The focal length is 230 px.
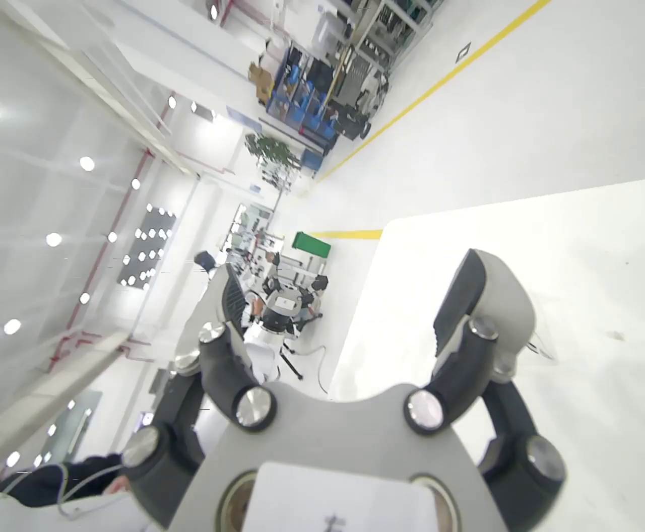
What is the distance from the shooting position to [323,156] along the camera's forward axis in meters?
5.336

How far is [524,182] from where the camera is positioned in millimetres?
1069

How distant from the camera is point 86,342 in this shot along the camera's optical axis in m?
5.307

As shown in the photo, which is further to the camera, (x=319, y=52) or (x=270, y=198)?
(x=270, y=198)

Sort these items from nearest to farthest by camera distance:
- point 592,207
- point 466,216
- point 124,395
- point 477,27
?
point 592,207
point 466,216
point 477,27
point 124,395

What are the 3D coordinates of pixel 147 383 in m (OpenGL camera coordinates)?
(-4.650, -3.212, -5.379)

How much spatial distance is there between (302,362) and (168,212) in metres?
5.954

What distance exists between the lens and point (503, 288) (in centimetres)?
8.1

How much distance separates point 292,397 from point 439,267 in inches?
18.31

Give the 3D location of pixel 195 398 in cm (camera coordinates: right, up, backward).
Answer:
(-5.0, -5.1, -7.7)

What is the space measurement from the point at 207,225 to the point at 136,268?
6.529 feet

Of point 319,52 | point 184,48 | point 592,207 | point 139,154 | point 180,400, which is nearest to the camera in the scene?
point 180,400

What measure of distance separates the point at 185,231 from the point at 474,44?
6943mm

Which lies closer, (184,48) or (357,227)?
(357,227)

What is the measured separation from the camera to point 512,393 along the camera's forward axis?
75mm

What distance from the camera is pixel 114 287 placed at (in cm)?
566.7

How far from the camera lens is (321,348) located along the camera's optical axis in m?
2.260

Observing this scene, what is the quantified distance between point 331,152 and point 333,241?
2843 millimetres

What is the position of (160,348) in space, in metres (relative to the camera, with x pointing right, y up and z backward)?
(-4.623, -2.558, -5.747)

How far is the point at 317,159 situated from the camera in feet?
17.619

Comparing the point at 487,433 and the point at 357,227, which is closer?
the point at 487,433

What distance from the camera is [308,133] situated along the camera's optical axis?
4.835m

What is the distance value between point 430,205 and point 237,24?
7.008 m
